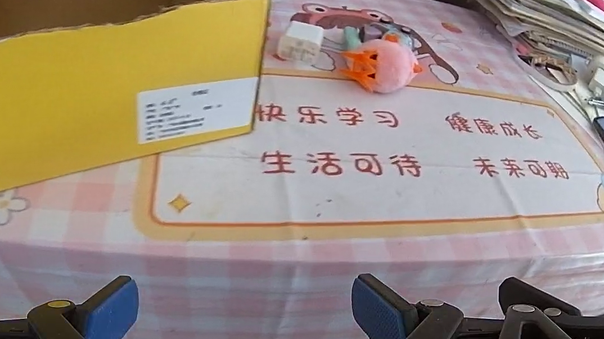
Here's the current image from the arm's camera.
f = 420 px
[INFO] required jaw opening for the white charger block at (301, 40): 4.4 cm
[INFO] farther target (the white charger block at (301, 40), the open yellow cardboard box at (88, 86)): the white charger block
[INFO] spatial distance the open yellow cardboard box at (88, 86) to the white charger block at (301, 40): 24.9 cm
